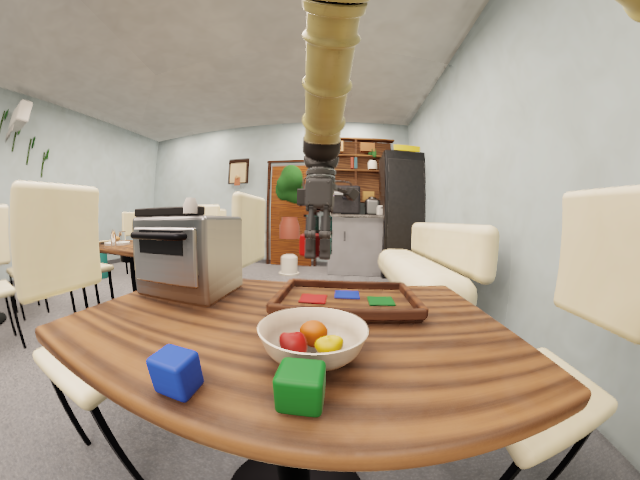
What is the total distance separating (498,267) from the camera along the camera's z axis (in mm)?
1686

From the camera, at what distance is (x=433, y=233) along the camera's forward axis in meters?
2.531

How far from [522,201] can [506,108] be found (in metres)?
0.796

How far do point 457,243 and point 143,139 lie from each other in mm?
6702

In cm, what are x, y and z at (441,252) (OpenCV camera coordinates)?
(124.2, 12.8, 228.0)

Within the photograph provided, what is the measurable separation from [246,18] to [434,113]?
2841 millimetres

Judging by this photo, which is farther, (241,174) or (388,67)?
(241,174)

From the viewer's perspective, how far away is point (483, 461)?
533 mm

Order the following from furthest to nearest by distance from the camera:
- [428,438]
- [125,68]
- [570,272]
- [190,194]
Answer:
1. [190,194]
2. [125,68]
3. [570,272]
4. [428,438]

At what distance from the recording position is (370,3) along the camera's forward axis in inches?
58.77

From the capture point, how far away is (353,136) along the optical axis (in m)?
4.735

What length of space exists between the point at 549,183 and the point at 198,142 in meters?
6.304

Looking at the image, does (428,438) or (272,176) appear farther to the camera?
(272,176)

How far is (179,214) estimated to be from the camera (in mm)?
460

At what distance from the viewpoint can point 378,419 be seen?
191mm

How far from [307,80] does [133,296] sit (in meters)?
0.621

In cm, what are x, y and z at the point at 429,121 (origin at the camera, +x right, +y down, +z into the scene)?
(174.0, -188.3, 329.1)

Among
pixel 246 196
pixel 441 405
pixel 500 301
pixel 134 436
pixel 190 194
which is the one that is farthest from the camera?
pixel 190 194

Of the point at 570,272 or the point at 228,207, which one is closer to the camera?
the point at 570,272

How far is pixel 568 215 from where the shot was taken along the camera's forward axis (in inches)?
20.46

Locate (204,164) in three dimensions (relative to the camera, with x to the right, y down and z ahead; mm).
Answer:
(-2711, -1772, 5096)

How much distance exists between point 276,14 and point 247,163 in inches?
135.10

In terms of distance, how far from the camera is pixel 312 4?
0.650ft
